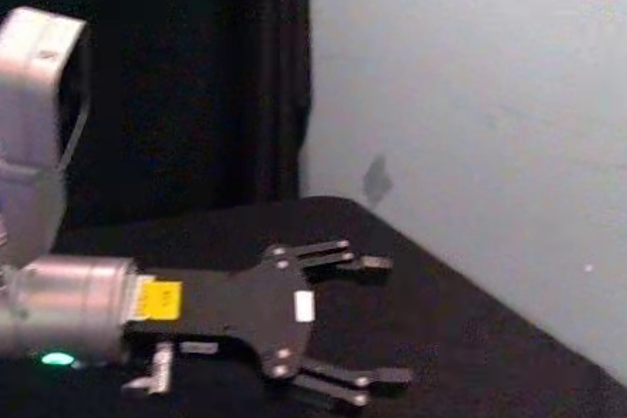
the yellow label aperture needed: 0.024 m
direct distance the yellow label seen at [158, 299]–the small white sticker seen at [304, 299]: 0.078 m
